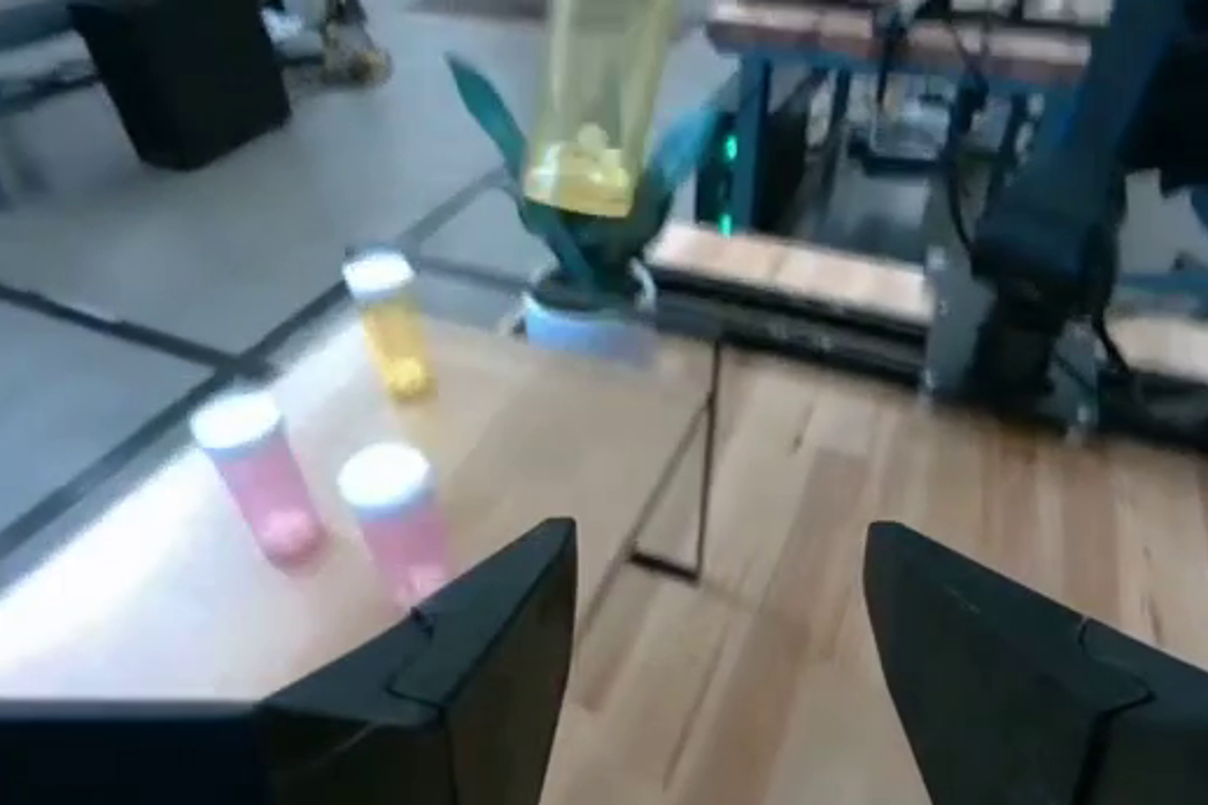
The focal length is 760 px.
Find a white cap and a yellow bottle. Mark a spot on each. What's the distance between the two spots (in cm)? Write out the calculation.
White cap: at (385, 479), depth: about 23.2 cm
Yellow bottle: at (374, 271), depth: about 32.6 cm
Gap across the image: about 9.2 cm
Depth gap = 32.6 - 23.2 = 9.4 cm
Distance = sqrt(gap across the image^2 + depth gap^2) = sqrt(9.2^2 + 9.4^2) = 13.2 cm
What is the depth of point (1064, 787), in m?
0.064
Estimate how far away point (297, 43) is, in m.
3.597
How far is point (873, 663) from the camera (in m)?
0.417
